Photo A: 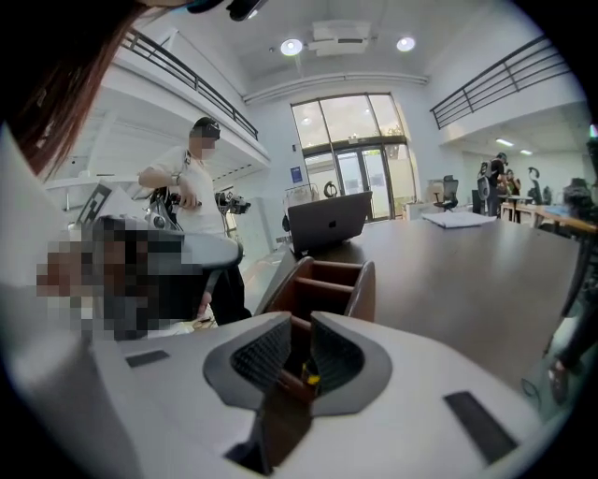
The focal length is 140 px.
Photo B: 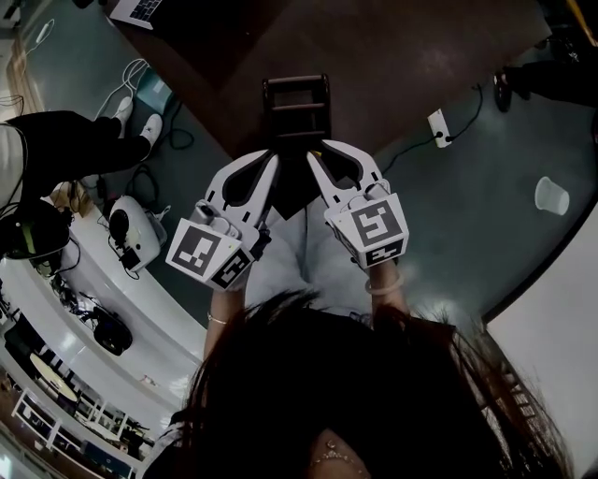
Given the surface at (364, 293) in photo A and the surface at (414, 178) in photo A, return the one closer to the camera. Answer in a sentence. Comparing the surface at (364, 293) in photo A and the surface at (414, 178) in photo A, the smaller distance from the camera belongs to the surface at (364, 293) in photo A.
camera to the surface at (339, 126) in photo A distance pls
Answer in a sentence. Looking through the camera, the surface at (339, 126) in photo A is about 3.46 metres away.
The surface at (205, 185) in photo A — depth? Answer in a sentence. The depth of the surface at (205, 185) in photo A is 0.70 metres.
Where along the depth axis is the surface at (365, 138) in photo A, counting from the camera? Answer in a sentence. The range from the camera to the surface at (365, 138) in photo A is 3.46 metres.
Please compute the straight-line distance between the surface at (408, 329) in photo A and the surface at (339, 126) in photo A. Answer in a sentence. The distance of the surface at (408, 329) in photo A from the surface at (339, 126) in photo A is about 4.91 metres.
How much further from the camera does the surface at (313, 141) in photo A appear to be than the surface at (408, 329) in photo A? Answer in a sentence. Relative to the camera, the surface at (313, 141) in photo A is deeper than the surface at (408, 329) in photo A by 3.48 metres.
